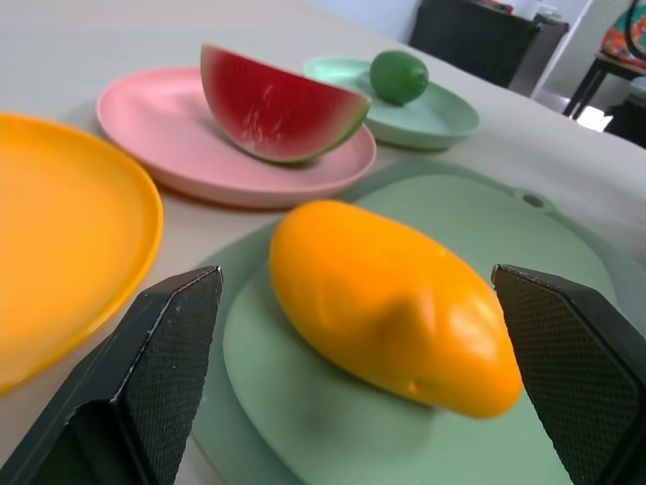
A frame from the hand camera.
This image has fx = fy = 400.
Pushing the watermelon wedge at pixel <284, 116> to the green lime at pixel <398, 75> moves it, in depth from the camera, farther
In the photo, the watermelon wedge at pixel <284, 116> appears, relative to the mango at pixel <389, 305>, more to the left.
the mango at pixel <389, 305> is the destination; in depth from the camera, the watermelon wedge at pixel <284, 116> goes closer
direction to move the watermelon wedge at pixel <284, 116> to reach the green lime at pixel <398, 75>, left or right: right
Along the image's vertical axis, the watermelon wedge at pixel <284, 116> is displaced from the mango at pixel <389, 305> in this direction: up.
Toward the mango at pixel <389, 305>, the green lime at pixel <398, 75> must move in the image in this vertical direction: down.
